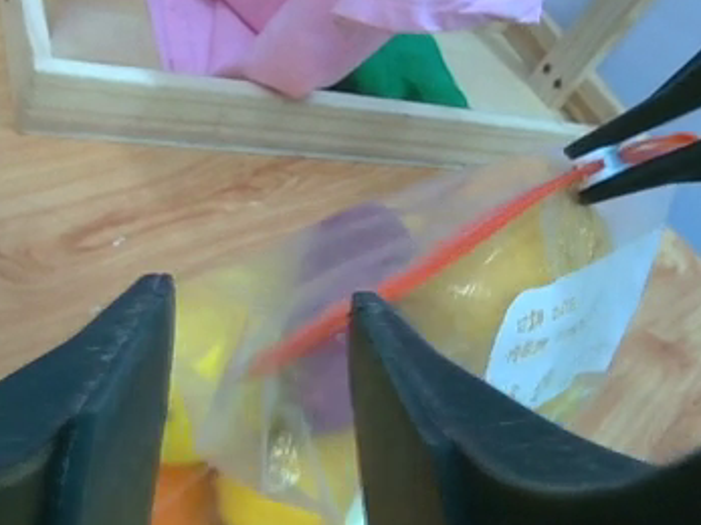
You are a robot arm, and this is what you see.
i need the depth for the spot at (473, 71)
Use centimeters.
79.2 centimeters

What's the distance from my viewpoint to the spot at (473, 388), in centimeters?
9.9 centimeters

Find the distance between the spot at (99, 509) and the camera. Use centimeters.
8.5 centimeters

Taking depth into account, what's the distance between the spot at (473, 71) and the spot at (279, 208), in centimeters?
34.4 centimeters

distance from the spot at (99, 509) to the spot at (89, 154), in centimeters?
43.2 centimeters

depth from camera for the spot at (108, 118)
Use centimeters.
48.2 centimeters

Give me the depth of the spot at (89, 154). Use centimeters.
48.3 centimeters

